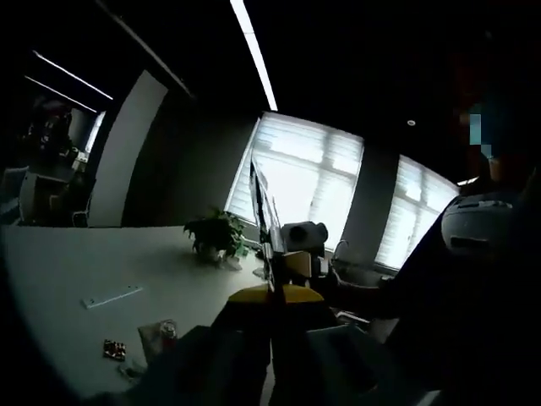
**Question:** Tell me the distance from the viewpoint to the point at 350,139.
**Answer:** 8.2ft

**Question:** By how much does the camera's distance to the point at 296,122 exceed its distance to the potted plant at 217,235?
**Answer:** 5.3ft

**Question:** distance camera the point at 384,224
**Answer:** 7.5ft

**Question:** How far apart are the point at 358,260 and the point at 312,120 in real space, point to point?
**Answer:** 7.4ft

